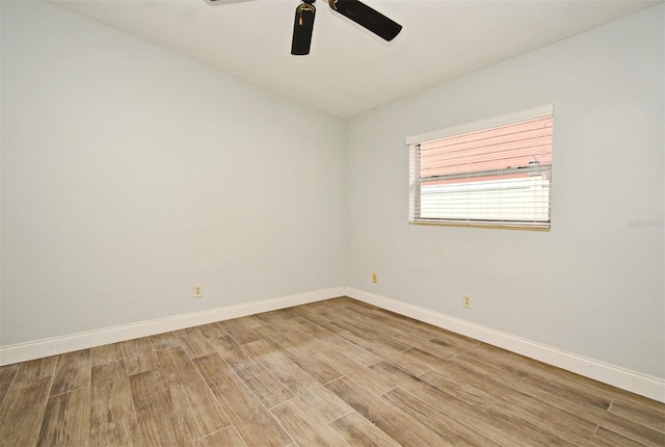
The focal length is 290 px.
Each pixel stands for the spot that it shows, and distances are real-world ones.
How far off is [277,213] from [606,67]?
2.97m

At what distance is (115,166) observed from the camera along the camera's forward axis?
2.35 m

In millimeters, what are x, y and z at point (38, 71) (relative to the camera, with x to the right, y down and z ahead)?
(-2107, -1093, 2064)

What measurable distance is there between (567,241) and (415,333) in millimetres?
1409

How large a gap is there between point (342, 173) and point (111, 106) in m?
2.51

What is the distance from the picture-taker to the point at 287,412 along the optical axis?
61.9 inches

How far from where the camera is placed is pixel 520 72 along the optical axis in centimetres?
230

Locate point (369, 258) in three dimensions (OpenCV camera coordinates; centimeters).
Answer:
(46, 44, 362)

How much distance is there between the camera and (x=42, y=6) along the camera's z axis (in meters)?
2.06

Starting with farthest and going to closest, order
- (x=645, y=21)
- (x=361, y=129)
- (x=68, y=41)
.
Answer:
(x=361, y=129) > (x=68, y=41) > (x=645, y=21)

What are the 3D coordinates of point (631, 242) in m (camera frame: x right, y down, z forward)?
(1.90, 0.12, 1.83)

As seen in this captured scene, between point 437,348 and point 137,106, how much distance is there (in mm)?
3226

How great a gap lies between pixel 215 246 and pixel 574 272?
9.85 ft

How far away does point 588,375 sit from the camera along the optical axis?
6.39 ft

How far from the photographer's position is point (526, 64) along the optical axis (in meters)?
2.26

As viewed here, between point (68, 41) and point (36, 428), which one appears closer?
point (36, 428)

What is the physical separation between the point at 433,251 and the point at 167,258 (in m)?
2.53

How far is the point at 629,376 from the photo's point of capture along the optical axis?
5.92 ft

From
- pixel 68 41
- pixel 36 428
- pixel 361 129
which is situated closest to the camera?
pixel 36 428

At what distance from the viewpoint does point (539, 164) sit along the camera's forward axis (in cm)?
224

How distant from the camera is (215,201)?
2863 mm

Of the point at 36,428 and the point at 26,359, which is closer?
the point at 36,428
